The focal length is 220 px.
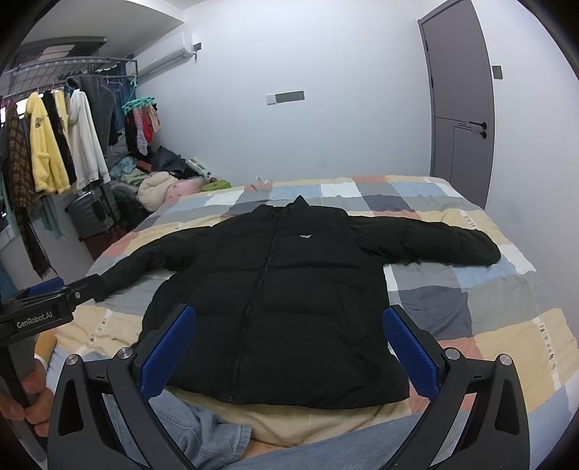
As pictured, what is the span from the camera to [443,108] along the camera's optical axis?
52.37 inches

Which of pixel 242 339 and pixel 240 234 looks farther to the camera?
pixel 240 234

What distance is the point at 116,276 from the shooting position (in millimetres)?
580

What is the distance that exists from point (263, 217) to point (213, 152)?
1.641 meters

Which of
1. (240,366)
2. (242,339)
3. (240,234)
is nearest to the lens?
(240,366)

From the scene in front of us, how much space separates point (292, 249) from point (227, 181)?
1.656 metres

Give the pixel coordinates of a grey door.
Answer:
(460, 108)

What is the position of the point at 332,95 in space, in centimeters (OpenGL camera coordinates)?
(39.5, 130.4, -164.9)

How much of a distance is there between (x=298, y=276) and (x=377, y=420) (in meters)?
0.350

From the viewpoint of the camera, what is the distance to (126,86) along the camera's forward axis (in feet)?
4.394

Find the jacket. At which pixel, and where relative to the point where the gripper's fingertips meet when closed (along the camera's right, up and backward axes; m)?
(290,289), offset (0.004, -0.065, -0.333)

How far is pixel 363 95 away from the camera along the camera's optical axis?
5.258 ft

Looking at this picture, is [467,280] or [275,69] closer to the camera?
[467,280]

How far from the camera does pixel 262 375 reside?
0.300 m

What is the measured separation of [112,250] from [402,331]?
3.922 ft

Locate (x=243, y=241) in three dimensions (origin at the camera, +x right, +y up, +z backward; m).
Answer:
(-0.139, -0.001, -0.691)

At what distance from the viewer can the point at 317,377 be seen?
0.286 metres

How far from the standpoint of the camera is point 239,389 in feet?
0.937

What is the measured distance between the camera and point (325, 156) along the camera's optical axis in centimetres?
197.7
